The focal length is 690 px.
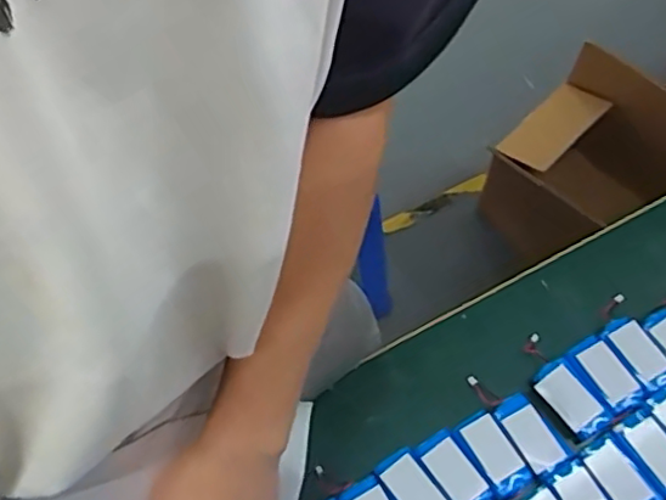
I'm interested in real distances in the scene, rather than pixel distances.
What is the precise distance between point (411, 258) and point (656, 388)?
34.37 inches

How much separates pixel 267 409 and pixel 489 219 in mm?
1110

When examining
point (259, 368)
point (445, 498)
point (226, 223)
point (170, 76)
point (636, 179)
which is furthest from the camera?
point (636, 179)

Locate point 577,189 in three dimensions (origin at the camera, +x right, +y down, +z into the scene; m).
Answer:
(0.507, -0.126, 1.423)

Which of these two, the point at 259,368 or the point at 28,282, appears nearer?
the point at 28,282

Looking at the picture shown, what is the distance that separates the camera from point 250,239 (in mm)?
324

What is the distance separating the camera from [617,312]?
62.9cm

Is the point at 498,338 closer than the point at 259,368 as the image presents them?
No

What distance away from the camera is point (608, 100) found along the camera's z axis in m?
1.218

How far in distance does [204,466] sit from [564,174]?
3.902ft

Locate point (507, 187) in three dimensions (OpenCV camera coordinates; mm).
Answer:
(374, -133, 1472)

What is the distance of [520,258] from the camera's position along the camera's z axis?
139.2 cm

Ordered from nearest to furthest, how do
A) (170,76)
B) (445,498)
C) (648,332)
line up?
(170,76) < (445,498) < (648,332)

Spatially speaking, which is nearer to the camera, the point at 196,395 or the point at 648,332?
the point at 196,395

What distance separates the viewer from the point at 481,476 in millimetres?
560

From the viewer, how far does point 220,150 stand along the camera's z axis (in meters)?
0.271

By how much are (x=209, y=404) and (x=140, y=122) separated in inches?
9.98

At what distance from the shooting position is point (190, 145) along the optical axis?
0.857 ft

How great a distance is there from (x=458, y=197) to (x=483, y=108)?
1.414m

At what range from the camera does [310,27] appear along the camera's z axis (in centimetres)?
25.5

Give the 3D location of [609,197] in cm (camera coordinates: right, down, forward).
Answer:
(54.8, -10.4, 136.5)

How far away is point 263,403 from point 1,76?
0.279m

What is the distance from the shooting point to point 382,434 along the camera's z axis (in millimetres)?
580
